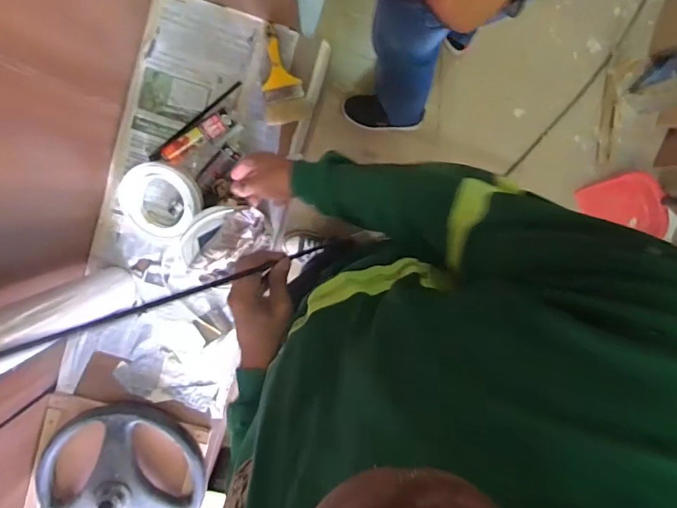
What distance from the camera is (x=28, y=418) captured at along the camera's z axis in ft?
3.42

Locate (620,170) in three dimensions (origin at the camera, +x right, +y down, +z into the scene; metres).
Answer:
(0.917, -0.271, 1.435)

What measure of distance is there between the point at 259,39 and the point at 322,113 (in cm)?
43.1

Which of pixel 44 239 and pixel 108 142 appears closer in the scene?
pixel 44 239

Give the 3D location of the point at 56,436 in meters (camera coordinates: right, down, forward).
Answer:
(-0.693, 0.448, 1.113)

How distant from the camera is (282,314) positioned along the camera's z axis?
555 millimetres

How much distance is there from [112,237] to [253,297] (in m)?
0.69

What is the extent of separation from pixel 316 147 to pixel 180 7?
1.919 ft

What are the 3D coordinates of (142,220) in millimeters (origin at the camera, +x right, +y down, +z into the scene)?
(-462, -80, 1063)

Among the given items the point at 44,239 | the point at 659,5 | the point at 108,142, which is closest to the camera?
the point at 44,239

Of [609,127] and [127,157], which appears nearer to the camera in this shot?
[127,157]

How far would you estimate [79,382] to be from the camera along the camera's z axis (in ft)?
3.69

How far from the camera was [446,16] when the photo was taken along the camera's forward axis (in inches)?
16.69

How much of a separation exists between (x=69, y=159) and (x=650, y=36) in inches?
66.58

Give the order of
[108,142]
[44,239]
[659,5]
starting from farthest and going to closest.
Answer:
[659,5] → [108,142] → [44,239]

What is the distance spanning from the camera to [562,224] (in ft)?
1.05

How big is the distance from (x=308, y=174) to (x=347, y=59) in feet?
3.32

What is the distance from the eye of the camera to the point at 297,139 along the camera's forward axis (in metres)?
1.09

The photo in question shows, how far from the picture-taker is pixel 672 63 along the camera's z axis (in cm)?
130.6

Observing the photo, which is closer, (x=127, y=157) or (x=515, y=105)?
(x=127, y=157)

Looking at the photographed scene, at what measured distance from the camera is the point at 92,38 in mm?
845

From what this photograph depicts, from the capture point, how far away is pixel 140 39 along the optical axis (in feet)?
3.32

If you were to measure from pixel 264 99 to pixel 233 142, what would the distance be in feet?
0.42
